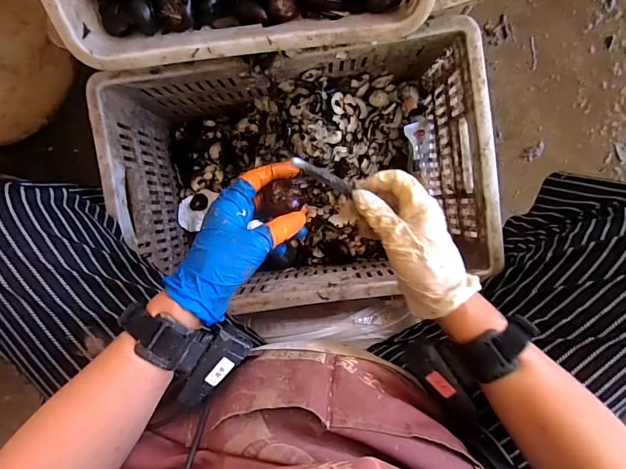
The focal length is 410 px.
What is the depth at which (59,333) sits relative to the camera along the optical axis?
366mm

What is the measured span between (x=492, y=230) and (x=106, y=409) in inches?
17.05

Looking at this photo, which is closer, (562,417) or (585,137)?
(562,417)

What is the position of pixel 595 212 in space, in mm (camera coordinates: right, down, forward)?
(285, -22, 427)

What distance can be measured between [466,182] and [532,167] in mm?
301

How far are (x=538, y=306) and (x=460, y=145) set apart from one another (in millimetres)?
236

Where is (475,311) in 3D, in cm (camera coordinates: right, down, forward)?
(13.0, 6.2, 33.5)

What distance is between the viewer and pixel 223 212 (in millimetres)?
336

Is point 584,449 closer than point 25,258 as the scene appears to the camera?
Yes

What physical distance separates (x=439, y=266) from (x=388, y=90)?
1.237 ft

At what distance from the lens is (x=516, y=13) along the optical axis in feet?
2.436

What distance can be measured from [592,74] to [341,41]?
0.590 metres

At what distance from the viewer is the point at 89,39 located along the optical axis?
398 mm

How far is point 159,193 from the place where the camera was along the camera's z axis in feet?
2.058

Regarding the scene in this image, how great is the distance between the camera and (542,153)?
758 millimetres

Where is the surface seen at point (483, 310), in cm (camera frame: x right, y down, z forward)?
(13.7, 6.2, 33.7)

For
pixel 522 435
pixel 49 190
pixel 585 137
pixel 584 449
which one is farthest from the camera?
pixel 585 137

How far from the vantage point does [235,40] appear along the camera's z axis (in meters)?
0.395

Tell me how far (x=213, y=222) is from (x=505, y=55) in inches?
26.21

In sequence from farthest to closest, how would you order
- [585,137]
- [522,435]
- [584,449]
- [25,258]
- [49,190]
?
[585,137], [49,190], [25,258], [522,435], [584,449]

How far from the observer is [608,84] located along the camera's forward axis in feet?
2.452

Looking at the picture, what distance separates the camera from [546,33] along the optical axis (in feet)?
2.434

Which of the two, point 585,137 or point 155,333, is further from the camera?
point 585,137
